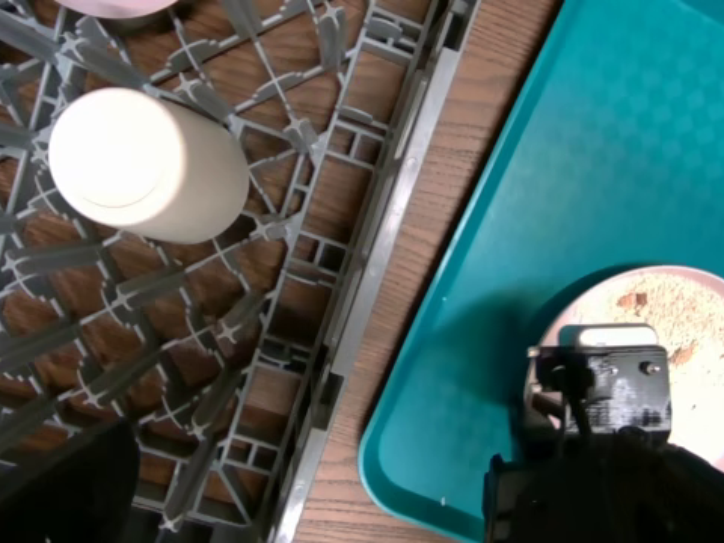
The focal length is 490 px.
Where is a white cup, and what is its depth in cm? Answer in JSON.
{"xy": [138, 163], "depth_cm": 19.7}
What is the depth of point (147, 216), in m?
0.203
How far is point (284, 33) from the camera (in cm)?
30.2
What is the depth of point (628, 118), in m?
0.331
